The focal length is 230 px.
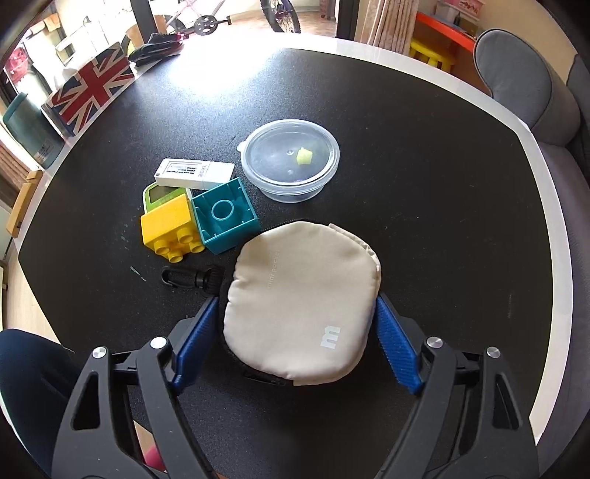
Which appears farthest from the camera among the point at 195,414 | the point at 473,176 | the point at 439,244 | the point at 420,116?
the point at 420,116

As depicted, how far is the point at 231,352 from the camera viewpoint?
10.3 centimetres

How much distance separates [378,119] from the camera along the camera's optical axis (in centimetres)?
17.6

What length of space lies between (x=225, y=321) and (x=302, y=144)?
113 millimetres

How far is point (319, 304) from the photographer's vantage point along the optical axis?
10.3 centimetres

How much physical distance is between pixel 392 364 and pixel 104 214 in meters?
0.230

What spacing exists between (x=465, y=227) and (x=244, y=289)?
0.517ft

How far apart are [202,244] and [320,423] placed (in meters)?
0.123

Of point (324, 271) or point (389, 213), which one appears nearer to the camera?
point (324, 271)

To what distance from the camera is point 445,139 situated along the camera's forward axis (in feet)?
0.554

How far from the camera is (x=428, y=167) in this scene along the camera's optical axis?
6.08 inches

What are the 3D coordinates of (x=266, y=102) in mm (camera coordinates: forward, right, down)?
(186, -26, -130)

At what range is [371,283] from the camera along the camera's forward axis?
10.5 cm

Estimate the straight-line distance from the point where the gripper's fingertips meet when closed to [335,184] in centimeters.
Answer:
7.9

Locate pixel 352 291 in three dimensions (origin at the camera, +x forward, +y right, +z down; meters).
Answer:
(0.104, 0.028, 0.025)

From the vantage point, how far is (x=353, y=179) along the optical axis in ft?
0.489

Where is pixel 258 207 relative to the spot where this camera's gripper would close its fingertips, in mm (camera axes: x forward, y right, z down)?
(12, -24, -56)

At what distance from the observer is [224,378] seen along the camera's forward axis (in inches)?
4.06

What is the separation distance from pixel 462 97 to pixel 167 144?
1.240ft

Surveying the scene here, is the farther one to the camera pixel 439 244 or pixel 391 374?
pixel 439 244

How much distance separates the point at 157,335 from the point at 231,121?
0.179 metres

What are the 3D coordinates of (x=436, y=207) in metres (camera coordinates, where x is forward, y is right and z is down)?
(0.140, 0.102, -0.023)

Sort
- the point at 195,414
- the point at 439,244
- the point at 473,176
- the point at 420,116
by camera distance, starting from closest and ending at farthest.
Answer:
the point at 195,414
the point at 439,244
the point at 473,176
the point at 420,116

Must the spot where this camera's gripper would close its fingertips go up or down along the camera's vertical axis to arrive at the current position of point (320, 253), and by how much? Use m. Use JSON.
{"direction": "up", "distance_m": 0.029}

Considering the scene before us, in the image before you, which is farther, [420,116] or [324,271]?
[420,116]

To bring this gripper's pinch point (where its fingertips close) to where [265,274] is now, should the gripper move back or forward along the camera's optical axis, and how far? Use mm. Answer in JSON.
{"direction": "back", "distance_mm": 20}

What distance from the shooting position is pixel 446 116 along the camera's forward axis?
18.5 cm
